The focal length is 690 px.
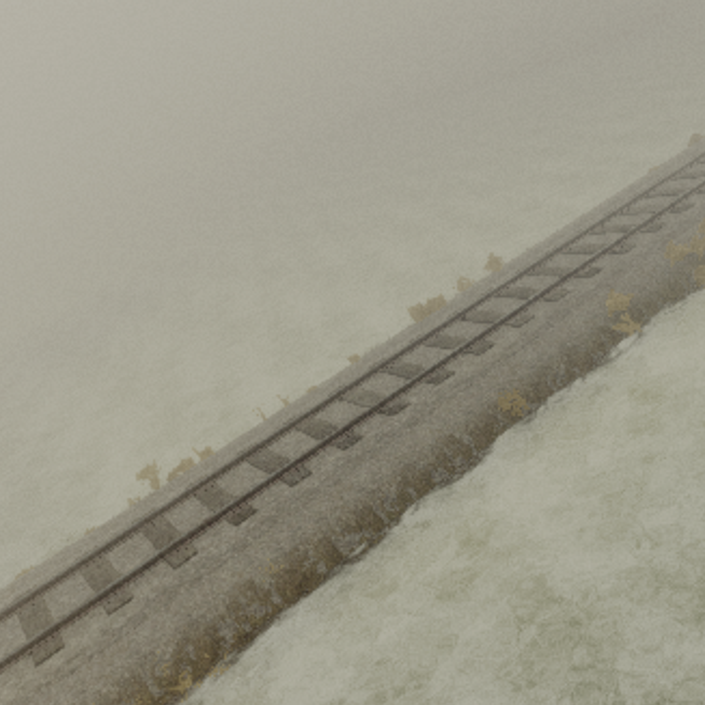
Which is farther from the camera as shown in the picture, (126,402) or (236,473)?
(126,402)

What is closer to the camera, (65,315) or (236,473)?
(236,473)

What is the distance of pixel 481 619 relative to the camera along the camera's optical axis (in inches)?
442

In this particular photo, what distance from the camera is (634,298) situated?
1749cm

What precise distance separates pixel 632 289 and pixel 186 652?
1318cm

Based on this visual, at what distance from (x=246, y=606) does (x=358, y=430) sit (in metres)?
4.79

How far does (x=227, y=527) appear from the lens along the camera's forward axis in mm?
13431

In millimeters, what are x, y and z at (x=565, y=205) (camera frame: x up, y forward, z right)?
(6033, 29621, 8537)

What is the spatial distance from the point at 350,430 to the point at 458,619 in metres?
4.97

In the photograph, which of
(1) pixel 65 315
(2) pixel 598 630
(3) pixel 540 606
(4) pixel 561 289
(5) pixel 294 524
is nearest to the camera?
(2) pixel 598 630

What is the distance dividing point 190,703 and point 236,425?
10.4m

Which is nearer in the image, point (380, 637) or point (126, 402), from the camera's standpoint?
point (380, 637)

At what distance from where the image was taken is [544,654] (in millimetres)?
10352

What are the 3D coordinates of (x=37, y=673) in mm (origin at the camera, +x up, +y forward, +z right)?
(-5452, 11182, -5360)

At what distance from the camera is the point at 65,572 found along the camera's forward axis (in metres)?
13.4

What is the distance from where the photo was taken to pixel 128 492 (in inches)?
732

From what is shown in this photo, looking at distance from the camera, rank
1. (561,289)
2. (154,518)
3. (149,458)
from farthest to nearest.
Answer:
1. (149,458)
2. (561,289)
3. (154,518)

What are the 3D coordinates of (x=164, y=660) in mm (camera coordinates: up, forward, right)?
(-5059, 11092, -3116)
